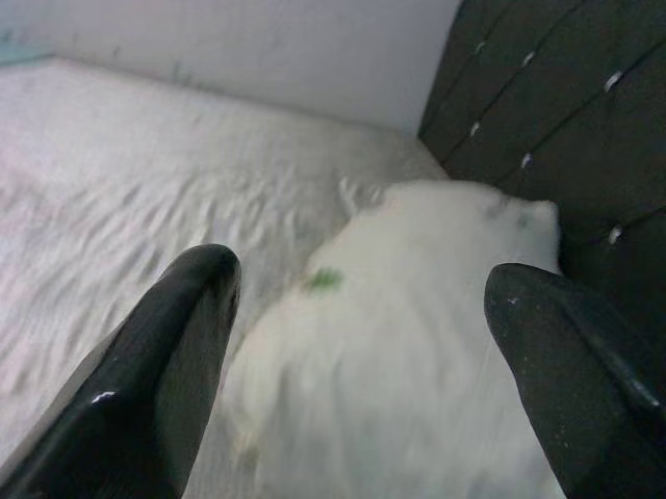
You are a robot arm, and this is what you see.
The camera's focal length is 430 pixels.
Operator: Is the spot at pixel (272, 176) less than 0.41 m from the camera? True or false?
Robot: false
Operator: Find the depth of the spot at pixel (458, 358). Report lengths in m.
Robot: 0.353 m
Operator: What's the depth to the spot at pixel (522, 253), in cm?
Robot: 51.2 cm
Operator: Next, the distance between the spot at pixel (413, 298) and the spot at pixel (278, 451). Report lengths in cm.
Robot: 17.9 cm
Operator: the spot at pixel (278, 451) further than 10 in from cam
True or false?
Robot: true
